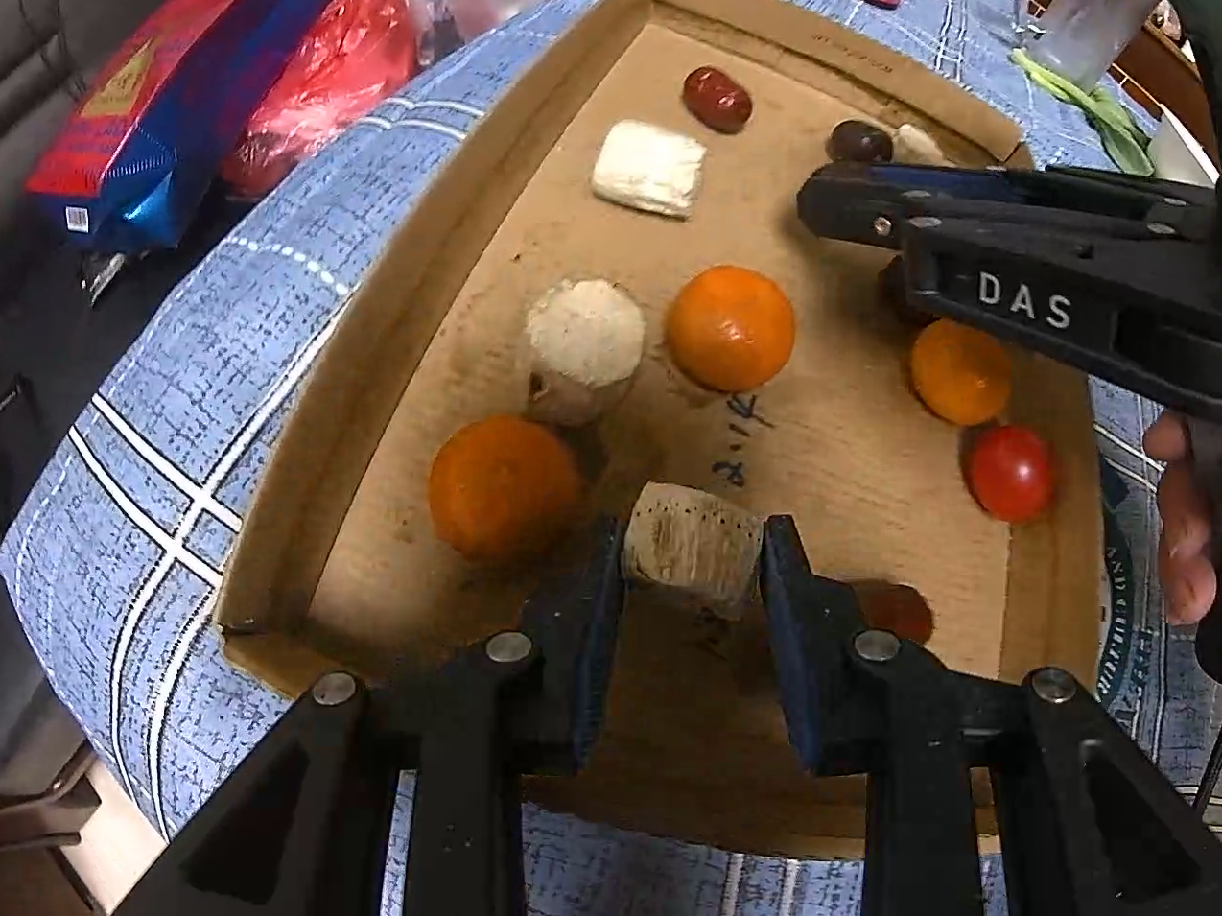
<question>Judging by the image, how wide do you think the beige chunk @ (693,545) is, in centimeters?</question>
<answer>Around 2.6 cm, I'd say.</answer>
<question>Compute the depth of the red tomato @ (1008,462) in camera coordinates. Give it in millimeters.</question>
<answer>Somewhere near 161 mm.</answer>
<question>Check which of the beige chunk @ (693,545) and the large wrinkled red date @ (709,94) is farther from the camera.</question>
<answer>The large wrinkled red date, by depth.</answer>
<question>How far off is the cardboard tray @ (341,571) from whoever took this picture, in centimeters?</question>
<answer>About 11.6 cm from the camera.</answer>
